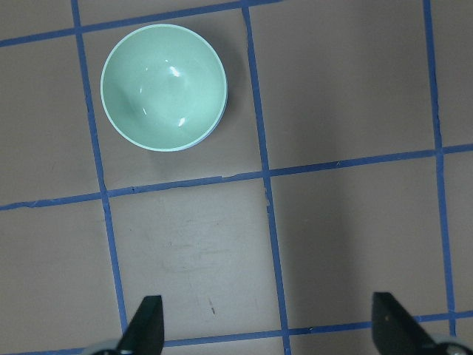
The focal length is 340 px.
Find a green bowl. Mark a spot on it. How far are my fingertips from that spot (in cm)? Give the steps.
Where the fingertips would meet: pixel (265, 301), depth: about 16.0 cm
Green bowl: pixel (163, 81), depth: about 47.4 cm
Forward = object depth - fingertip depth = 47.4 - 16.0 = 31.4 cm
Right of the fingertips: about -11.6 cm
Down from the fingertips: about -19.2 cm
Total distance = sqrt(forward^2 + right^2 + down^2) = sqrt(31.4^2 + (-11.6)^2 + (-19.2)^2) = 38.6 cm
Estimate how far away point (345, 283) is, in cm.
49.8
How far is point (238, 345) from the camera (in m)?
0.514
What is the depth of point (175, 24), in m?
0.482
